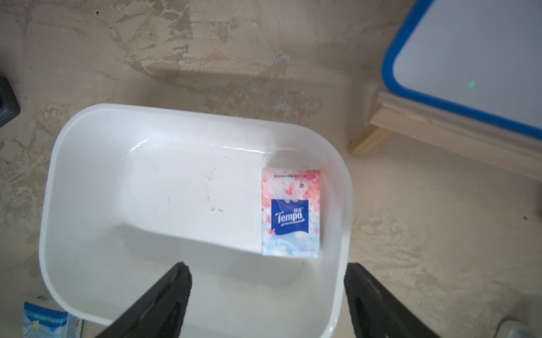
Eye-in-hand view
- sensor-to-spot at column 430, row 258 distance: 7 inches
- the spot at column 374, row 245 distance from lens: 8 inches
- the spot at column 478, row 278 depth: 7 inches
- estimated depth of the spot at column 108, row 22: 9 inches
- the spot at column 467, row 62 depth: 4 inches
